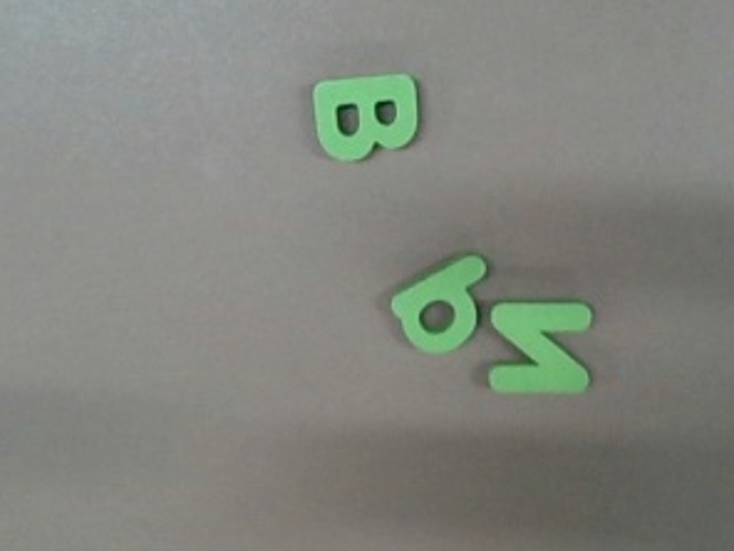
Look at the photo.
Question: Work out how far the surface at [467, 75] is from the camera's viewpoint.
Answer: Close to 11.8 inches.

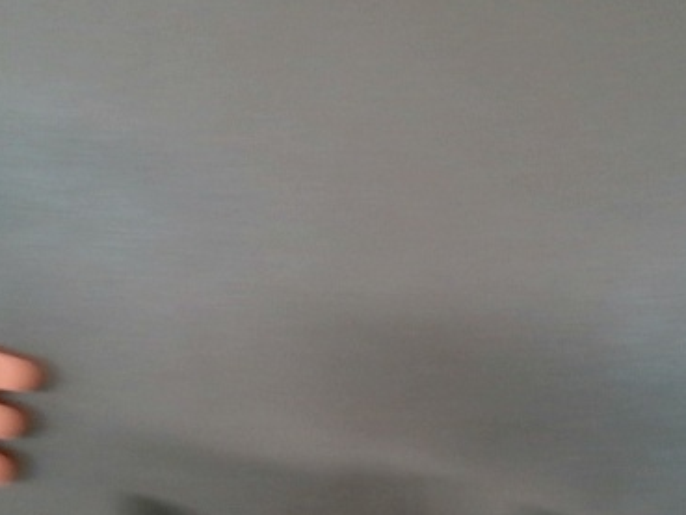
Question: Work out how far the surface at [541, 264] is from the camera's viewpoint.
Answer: Close to 6.9 inches.

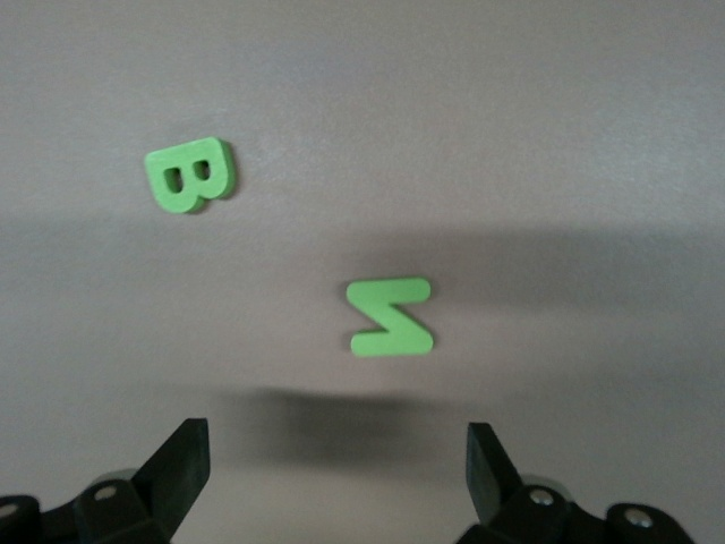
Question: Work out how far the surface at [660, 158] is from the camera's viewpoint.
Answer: Close to 6.4 inches.

